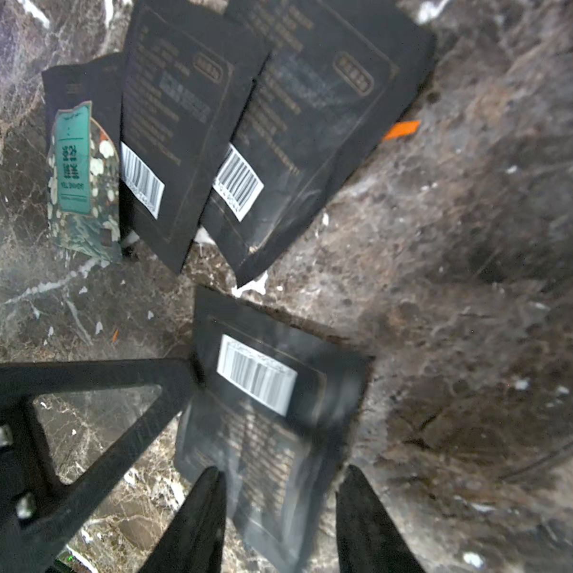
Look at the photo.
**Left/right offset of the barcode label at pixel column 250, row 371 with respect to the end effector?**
Left by 1.1 cm.

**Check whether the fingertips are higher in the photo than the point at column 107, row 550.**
Yes.

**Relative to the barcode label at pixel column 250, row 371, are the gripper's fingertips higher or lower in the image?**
Lower.

